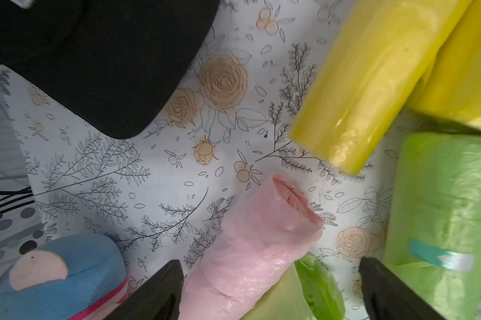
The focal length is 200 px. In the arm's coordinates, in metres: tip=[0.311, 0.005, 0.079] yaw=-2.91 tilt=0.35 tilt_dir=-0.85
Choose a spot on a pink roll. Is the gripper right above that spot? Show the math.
Pink roll: at (272, 227)
Spot straight below the gripper: (275, 238)
Error right in the picture ~ -0.003 m
Error up in the picture ~ 0.006 m
Picture right, in the arm's axes = (cos(yaw), sin(yaw)) = (cos(-2.91), sin(-2.91)) = (-0.973, -0.230)
Picture up, in the arm's axes = (-sin(yaw), cos(yaw)) = (0.230, -0.973)
Move = error right * picture right + error up * picture up = -0.003 * (-0.973, -0.230) + 0.006 * (0.230, -0.973) = (0.004, -0.005) m
New position = tip + move = (0.311, 0.005) + (0.004, -0.005) = (0.315, 0.000) m
Distance to move = sqrt(0.004**2 + (-0.005)**2) = 0.006 m
Lined up (within 0.02 m)? 0.006 < 0.02, so yes
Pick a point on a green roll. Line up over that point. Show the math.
Green roll: at (451, 168)
Spot straight below the gripper: (275, 238)
Error right in the picture ~ 0.092 m
Error up in the picture ~ 0.042 m
Picture right, in the arm's axes = (cos(yaw), sin(yaw)) = (cos(-2.91), sin(-2.91)) = (-0.973, -0.230)
Picture up, in the arm's axes = (-sin(yaw), cos(yaw)) = (0.230, -0.973)
Move = error right * picture right + error up * picture up = 0.092 * (-0.973, -0.230) + 0.042 * (0.230, -0.973) = (-0.080, -0.062) m
New position = tip + move = (0.311, 0.005) + (-0.080, -0.062) = (0.231, -0.057) m
Distance to move = sqrt((-0.080)**2 + (-0.062)**2) = 0.101 m
Lined up before the move (within 0.02 m)? 0.101 >= 0.02, so no
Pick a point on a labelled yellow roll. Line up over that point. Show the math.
Labelled yellow roll: at (405, 16)
Spot straight below the gripper: (275, 238)
Error right in the picture ~ 0.061 m
Error up in the picture ~ 0.111 m
Picture right, in the arm's axes = (cos(yaw), sin(yaw)) = (cos(-2.91), sin(-2.91)) = (-0.973, -0.230)
Picture up, in the arm's axes = (-sin(yaw), cos(yaw)) = (0.230, -0.973)
Move = error right * picture right + error up * picture up = 0.061 * (-0.973, -0.230) + 0.111 * (0.230, -0.973) = (-0.034, -0.122) m
New position = tip + move = (0.311, 0.005) + (-0.034, -0.122) = (0.277, -0.117) m
Distance to move = sqrt((-0.034)**2 + (-0.122)**2) = 0.127 m
Lined up before the move (within 0.02 m)? 0.127 >= 0.02, so no
